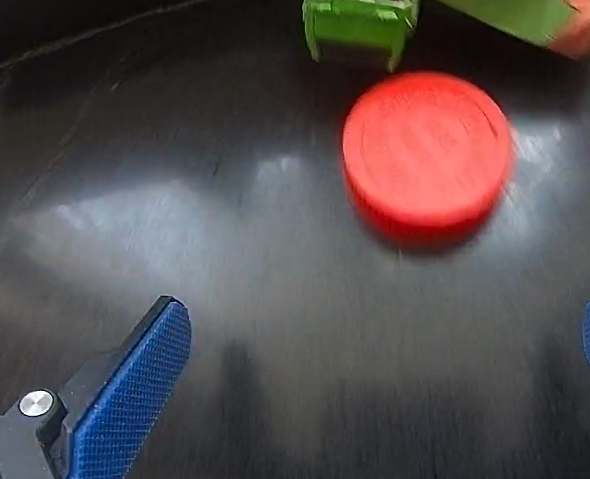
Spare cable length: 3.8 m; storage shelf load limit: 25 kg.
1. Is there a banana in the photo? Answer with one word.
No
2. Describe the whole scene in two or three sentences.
A round red lid sits on a dark, shiny surface that reflects patches of light. Green objects are partly visible along the top edge, one of them beside something orange-pink at the corner. A gripper finger with a blue textured pad reaches in from the lower left, and a bit of another blue pad shows at the right edge.
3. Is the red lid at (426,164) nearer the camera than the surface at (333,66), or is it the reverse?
red lid at (426,164)
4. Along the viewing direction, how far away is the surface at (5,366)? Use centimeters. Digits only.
15.2
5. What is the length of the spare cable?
3.8 m
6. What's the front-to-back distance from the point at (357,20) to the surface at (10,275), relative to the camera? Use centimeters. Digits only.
3.5
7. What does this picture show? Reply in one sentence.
A gripper with blue pads is over a dark surface holding a round red lid, with green objects at the top edge.
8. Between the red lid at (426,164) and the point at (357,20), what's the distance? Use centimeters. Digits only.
4.6
